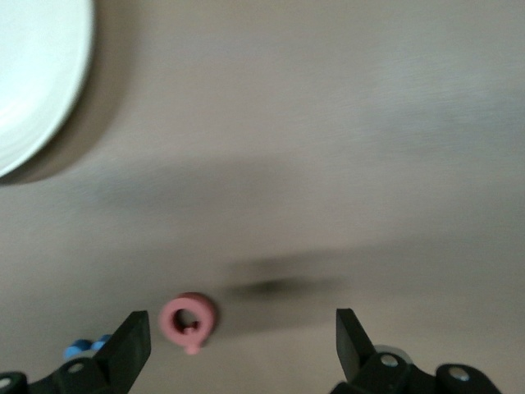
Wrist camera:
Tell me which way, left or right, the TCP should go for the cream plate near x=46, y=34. left
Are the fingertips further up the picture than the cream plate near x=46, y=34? no
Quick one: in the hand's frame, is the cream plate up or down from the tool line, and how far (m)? up by 0.149
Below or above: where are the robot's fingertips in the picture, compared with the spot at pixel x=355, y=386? above
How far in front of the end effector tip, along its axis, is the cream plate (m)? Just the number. 0.030
